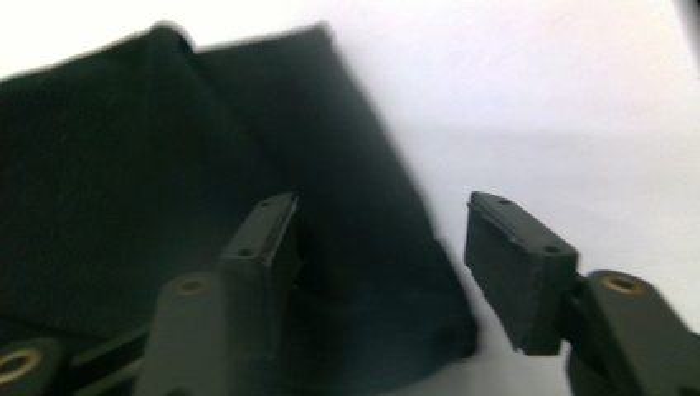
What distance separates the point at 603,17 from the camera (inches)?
7.5 inches
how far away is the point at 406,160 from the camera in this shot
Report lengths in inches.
6.2 inches
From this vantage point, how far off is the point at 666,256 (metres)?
0.121 metres
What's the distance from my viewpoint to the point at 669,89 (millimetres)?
158 millimetres
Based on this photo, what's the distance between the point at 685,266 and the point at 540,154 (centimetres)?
6.1 centimetres
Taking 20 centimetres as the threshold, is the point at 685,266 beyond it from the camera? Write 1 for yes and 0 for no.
0
